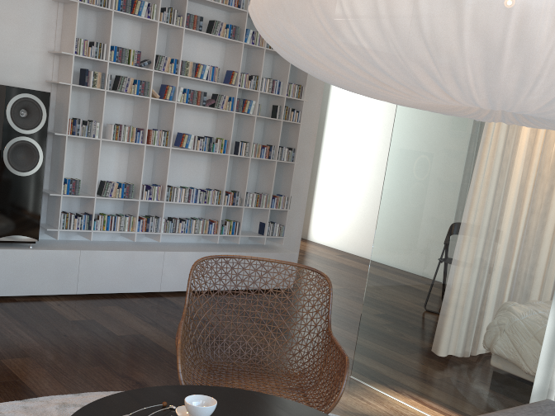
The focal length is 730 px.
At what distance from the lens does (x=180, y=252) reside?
5477 mm

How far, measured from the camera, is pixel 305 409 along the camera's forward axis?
225 centimetres

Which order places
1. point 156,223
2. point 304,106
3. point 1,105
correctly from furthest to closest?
point 304,106 → point 156,223 → point 1,105

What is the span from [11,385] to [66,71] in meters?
2.36

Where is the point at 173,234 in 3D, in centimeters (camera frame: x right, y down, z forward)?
(-82, 22, 583)

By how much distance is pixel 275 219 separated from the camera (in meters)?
6.34

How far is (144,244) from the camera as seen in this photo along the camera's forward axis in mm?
5555

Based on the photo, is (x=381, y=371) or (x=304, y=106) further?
(x=304, y=106)

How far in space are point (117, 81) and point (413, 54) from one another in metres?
3.87

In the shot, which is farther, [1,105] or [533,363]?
[1,105]

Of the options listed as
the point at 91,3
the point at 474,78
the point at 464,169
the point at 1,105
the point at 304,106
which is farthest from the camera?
the point at 304,106

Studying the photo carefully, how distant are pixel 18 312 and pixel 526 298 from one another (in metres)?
2.99

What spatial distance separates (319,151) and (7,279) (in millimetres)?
5301

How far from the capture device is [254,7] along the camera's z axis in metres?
1.91

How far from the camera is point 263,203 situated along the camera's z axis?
606cm

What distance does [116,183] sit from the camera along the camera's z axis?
5237 mm

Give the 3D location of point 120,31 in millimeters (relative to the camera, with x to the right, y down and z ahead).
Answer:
(-1092, -1218, 5309)

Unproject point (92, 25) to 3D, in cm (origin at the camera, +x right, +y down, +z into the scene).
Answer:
(-125, -123, 518)

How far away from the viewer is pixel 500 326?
3.35m

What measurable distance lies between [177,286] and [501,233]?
9.27 ft

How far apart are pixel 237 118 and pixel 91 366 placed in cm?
283

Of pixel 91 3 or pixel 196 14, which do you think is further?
pixel 196 14

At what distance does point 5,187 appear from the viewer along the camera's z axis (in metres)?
4.66
